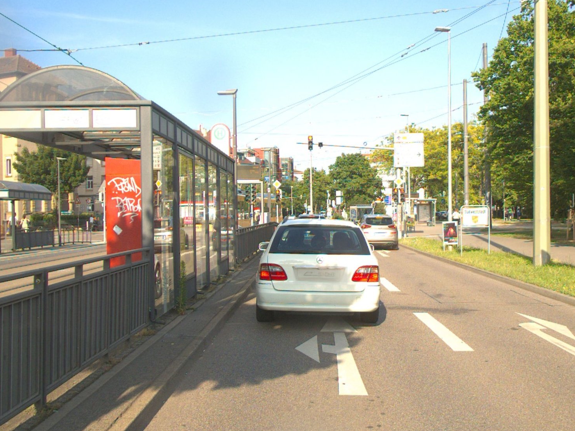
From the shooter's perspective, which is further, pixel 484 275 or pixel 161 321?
pixel 484 275

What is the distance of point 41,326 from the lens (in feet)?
14.4

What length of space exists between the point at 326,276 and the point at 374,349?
1.29 meters

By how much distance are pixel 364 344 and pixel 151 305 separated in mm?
2559

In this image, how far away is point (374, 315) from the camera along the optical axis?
891cm

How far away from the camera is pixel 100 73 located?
7.51 metres

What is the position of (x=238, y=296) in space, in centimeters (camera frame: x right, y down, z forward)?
(-86, 135, 1112)

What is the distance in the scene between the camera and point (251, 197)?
42128 millimetres

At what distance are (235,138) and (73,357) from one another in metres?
12.8

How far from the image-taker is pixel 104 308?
18.8 ft

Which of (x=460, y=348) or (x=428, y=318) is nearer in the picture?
(x=460, y=348)

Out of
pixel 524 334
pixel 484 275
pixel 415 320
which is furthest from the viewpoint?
pixel 484 275

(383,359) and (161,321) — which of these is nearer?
(383,359)

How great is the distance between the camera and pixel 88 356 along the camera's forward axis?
5395 millimetres

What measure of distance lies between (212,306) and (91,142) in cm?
345

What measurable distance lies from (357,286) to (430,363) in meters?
1.71

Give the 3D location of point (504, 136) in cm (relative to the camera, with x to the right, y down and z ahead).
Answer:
(1189, -414, 3388)

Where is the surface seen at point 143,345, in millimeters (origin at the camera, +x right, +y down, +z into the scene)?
(-1536, 1323, 6832)

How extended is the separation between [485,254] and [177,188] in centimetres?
1509

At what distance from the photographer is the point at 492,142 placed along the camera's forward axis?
32.6 metres

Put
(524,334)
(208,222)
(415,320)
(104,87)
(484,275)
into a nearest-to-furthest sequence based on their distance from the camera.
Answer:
(104,87), (524,334), (415,320), (208,222), (484,275)

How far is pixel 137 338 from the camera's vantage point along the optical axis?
279 inches

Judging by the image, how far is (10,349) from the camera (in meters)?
4.04
